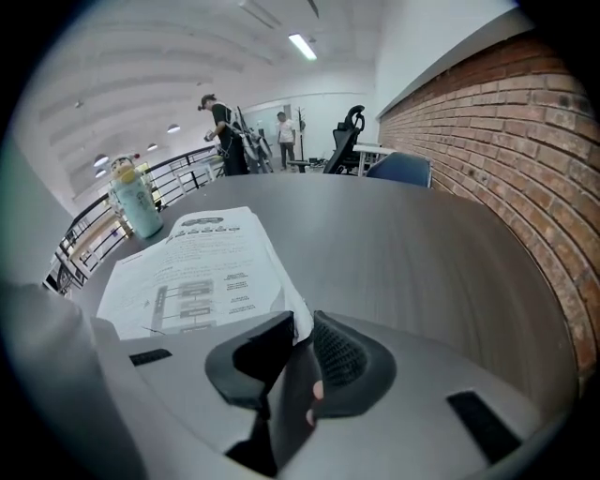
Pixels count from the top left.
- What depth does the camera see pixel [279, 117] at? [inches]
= 117.2
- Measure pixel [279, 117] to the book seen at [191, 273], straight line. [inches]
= 171.8
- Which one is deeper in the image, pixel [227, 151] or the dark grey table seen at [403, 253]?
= pixel [227, 151]
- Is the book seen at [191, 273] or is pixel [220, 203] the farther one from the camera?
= pixel [220, 203]
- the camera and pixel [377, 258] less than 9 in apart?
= Yes
